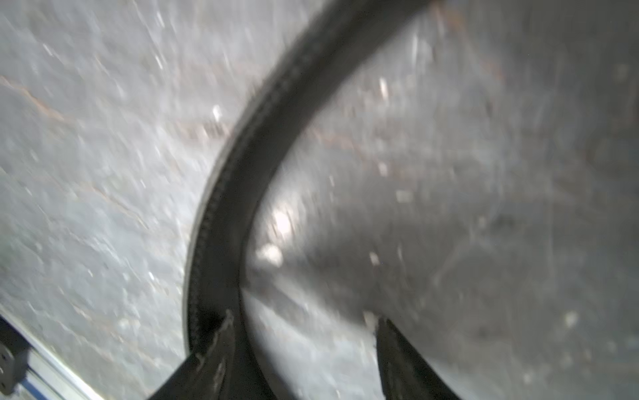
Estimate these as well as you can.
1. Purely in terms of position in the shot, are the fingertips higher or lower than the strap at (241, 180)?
lower
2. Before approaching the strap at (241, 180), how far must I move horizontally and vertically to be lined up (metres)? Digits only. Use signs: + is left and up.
(+0.029, +0.053)
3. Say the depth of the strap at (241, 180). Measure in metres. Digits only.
0.093
